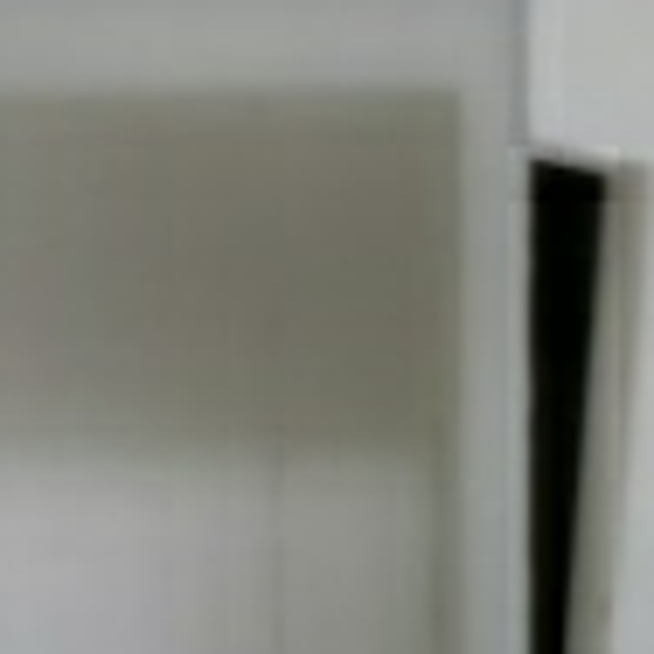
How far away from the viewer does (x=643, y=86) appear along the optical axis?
15.6cm

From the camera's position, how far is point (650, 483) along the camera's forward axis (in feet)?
0.52

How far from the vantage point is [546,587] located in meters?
0.18

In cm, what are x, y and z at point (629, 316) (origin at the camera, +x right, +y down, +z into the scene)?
(4.4, -0.1, 15.8)

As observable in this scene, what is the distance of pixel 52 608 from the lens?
0.14m

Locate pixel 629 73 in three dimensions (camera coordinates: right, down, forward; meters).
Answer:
(0.043, -0.020, 0.156)

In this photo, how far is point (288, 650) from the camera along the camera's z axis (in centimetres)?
14.1

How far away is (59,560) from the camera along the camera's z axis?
0.14 metres

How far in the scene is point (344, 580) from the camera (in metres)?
0.14

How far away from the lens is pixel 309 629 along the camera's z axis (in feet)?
0.46

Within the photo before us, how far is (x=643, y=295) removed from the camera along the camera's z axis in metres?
0.16

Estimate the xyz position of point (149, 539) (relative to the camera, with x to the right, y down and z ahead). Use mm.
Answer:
(-23, 15, 141)
